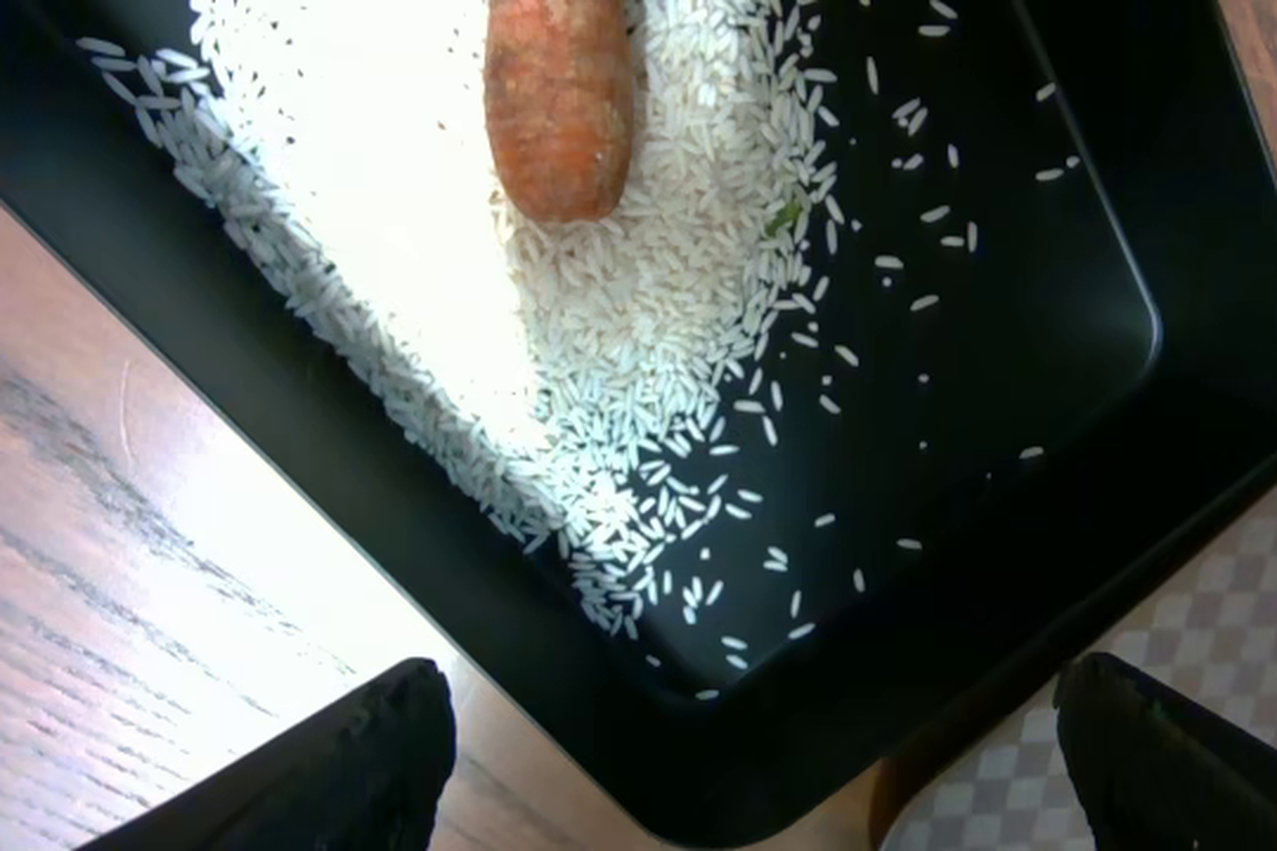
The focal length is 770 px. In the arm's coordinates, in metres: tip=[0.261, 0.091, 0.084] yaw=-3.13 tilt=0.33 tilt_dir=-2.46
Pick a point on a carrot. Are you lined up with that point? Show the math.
Carrot: at (559, 102)
Spot straight below the gripper: (647, 472)
Error right in the picture ≈ -0.017 m
Error up in the picture ≈ 0.077 m
Picture right, in the arm's axes = (cos(yaw), sin(yaw)) = (cos(-3.13), sin(-3.13)) = (-1.000, -0.012)
Picture up, in the arm's axes = (-sin(yaw), cos(yaw)) = (0.012, -1.000)
Move = error right × picture right + error up × picture up = -0.017 × (-1.000, -0.012) + 0.077 × (0.012, -1.000) = (0.018, -0.077) m
Target = tip + move = (0.261, 0.091) + (0.018, -0.077) = (0.279, 0.014) m
Length of the move = √(0.018² + (-0.077)²) = 0.079 m
Lined up (within 0.02 m)? 0.079 ≥ 0.02, so no
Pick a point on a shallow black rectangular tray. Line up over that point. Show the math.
Shallow black rectangular tray: at (1157, 341)
Spot straight below the gripper: (647, 472)
Error right in the picture ≈ 0.138 m
Error up in the picture ≈ 0.027 m
Picture right, in the arm's axes = (cos(yaw), sin(yaw)) = (cos(-3.13), sin(-3.13)) = (-1.000, -0.012)
Picture up, in the arm's axes = (-sin(yaw), cos(yaw)) = (0.012, -1.000)
Move = error right × picture right + error up × picture up = 0.138 × (-1.000, -0.012) + 0.027 × (0.012, -1.000) = (-0.138, -0.029) m
Target = tip + move = (0.261, 0.091) + (-0.138, -0.029) = (0.123, 0.062) m
Length of the move = √((-0.138)² + (-0.029)²) = 0.141 m
Lined up before moving (within 0.02 m)? 0.141 ≥ 0.02, so no
